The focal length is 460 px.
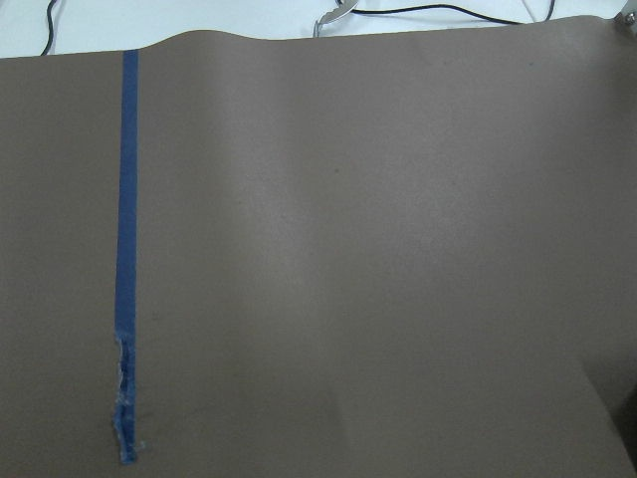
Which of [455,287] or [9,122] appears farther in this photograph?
[9,122]

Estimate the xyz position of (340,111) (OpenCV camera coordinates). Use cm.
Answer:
(1.4, -8.5, 30.3)

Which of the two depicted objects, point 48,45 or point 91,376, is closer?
point 91,376

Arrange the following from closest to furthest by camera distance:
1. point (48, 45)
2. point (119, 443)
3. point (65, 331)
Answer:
1. point (119, 443)
2. point (65, 331)
3. point (48, 45)

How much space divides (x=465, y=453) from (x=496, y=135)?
0.638 feet

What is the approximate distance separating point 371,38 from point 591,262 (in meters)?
0.212

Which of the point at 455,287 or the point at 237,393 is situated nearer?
the point at 237,393

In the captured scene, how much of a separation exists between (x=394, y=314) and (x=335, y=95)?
0.508ft

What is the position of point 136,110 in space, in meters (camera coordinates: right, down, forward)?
(-0.115, -0.083, 0.292)

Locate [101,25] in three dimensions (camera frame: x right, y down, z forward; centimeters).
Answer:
(-22.5, -22.3, 47.6)

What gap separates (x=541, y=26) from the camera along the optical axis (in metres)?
0.355

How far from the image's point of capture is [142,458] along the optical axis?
0.201 m

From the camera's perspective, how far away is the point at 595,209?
27.8 centimetres

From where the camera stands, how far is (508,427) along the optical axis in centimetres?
21.7

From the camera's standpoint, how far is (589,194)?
283mm

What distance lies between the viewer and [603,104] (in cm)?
32.1

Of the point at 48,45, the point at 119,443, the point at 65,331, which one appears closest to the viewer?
the point at 119,443

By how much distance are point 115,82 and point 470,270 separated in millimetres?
251

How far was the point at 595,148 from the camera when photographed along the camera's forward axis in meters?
0.301

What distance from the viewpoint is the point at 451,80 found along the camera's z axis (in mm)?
322

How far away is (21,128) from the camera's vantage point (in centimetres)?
28.0

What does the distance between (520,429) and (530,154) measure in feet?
0.554

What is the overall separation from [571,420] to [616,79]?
0.825 ft
